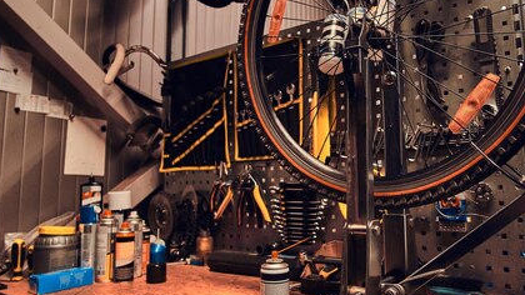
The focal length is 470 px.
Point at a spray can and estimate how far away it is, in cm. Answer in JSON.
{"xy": [275, 293], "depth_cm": 73.0}
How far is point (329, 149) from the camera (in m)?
1.119
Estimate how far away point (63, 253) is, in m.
1.057
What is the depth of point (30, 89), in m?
1.325
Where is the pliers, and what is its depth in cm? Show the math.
Location: (221, 193)
Opposite edges: (216, 220), (224, 163)
Apparent size = √((224 - 216)² + (220 - 163)²) = 58 px
True size ≈ 15.8 cm
Depth = focal length × true size / apparent size = 470 × 15.8 / 58 = 128.0 cm
